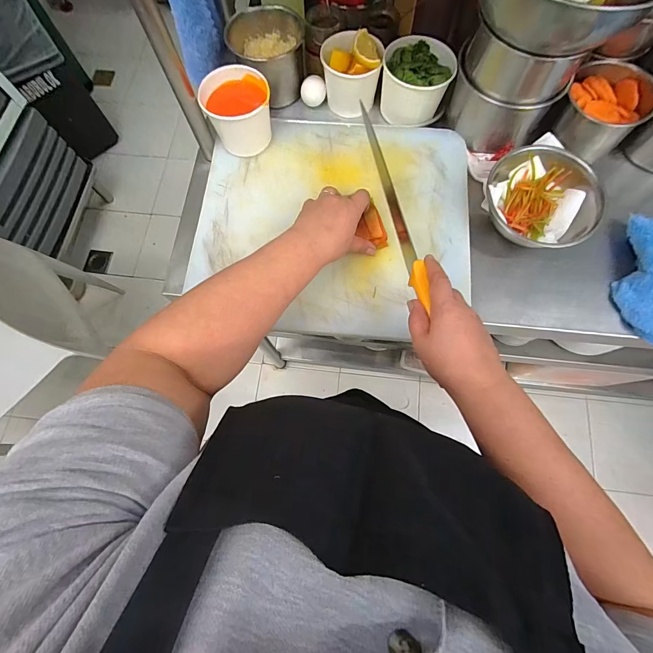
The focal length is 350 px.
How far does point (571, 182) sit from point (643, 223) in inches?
4.33

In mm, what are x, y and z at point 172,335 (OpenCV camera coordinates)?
(-133, 8, 299)

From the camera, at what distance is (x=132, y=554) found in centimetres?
13.4

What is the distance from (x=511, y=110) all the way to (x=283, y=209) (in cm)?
35.2

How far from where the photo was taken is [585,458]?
1.265m

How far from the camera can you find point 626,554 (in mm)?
263

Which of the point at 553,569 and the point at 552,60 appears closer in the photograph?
the point at 553,569

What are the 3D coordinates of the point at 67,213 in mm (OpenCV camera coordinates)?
(-1013, -443, 1362)

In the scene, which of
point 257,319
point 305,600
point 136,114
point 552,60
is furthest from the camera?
point 136,114

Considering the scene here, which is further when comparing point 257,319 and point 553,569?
point 257,319

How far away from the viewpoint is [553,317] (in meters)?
0.486

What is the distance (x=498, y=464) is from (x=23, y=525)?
310mm

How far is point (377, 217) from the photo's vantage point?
484 mm

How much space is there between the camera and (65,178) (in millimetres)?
1334

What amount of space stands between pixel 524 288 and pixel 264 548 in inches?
19.64

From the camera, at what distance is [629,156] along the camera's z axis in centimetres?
55.6

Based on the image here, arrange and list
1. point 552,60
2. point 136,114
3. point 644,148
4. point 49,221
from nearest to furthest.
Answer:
point 552,60, point 644,148, point 49,221, point 136,114

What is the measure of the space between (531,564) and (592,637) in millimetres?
33

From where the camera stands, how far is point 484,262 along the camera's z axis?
517mm

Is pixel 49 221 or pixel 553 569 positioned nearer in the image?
pixel 553 569

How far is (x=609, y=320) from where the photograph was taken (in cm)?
47.5

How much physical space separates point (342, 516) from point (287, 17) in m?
0.692

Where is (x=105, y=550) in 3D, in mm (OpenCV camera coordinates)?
(-87, 88, 136)
